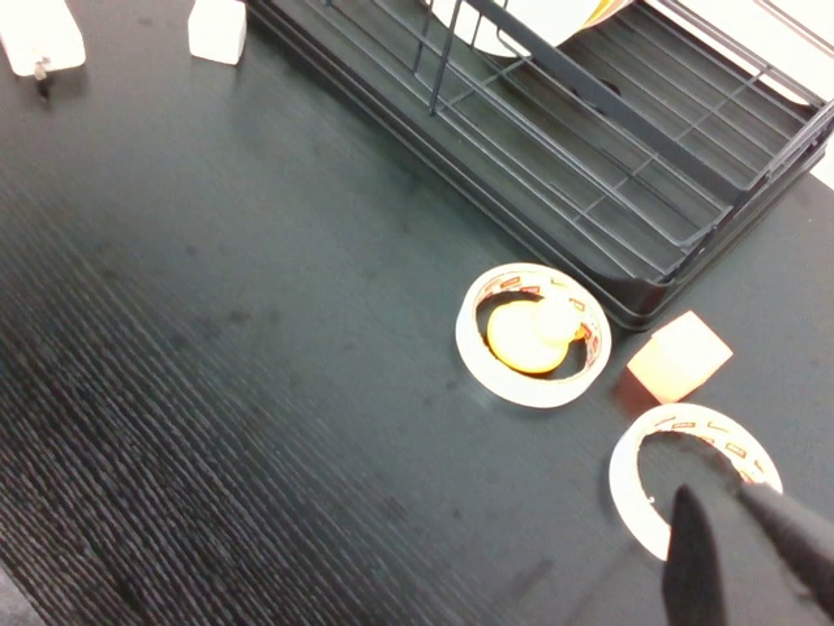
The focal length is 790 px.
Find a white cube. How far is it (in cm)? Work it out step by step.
Location: (218, 20)
Opposite edges: (189, 32), (245, 32)
Size in pixels = 245 − 189 = 56 px
Actual size ≈ 3.9 cm
Depth = focal length × actual size ÷ size in pixels = 790 × 3.9 ÷ 56 = 55.0 cm
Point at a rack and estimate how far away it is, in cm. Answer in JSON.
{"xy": [623, 149], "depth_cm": 60.1}
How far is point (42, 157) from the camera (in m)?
0.498
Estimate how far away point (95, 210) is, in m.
0.486
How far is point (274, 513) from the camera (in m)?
0.411
